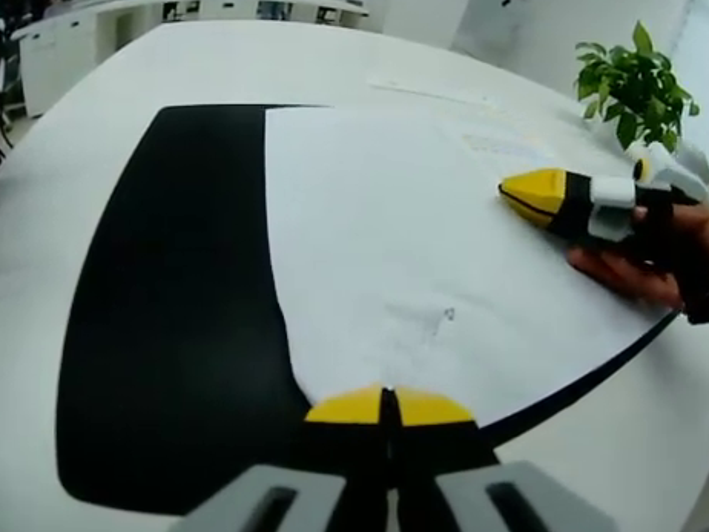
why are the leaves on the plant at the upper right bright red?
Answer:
they're not red, they're green
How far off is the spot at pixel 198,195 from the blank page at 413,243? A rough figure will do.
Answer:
approx. 14 cm
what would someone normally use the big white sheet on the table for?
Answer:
it's normally used for writing or drawing on.
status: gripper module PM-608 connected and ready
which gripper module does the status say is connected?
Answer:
PM-608
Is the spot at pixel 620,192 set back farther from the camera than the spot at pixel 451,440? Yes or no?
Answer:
yes
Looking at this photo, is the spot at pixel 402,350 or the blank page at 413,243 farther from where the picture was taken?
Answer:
the blank page at 413,243
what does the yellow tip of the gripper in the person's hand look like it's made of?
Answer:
it looks like it's made of plastic or rubber.
